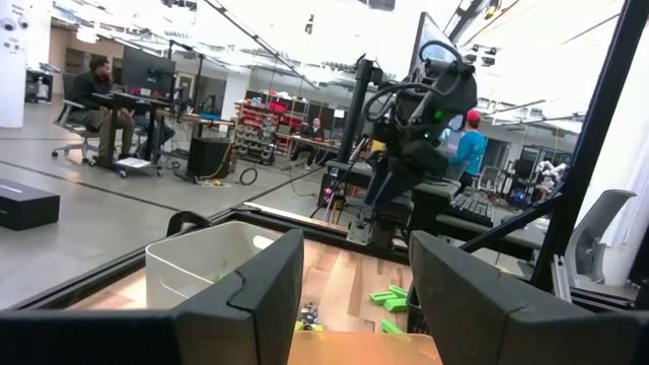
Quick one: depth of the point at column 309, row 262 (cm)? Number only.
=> 65
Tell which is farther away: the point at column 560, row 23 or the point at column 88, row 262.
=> point at column 560, row 23
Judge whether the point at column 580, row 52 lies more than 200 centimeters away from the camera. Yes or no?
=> Yes.
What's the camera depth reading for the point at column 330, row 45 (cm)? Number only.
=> 471
